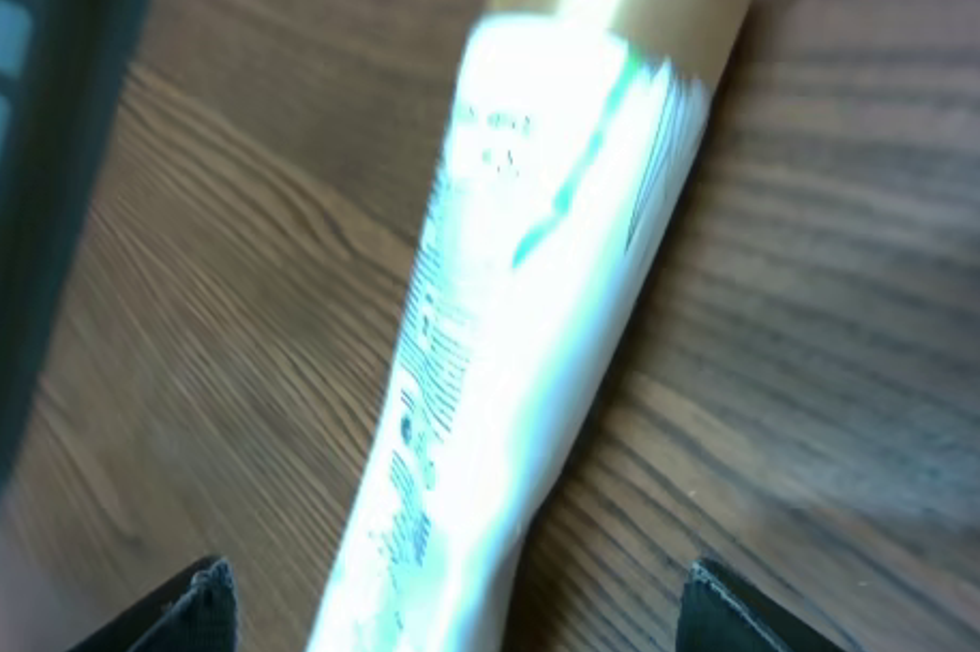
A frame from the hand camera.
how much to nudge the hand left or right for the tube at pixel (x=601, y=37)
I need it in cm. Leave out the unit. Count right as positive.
+2.3
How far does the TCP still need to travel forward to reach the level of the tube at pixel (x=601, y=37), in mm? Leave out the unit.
50
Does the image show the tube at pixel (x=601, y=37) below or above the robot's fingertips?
above
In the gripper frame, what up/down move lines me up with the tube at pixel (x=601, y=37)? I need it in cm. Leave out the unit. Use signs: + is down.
-6.9
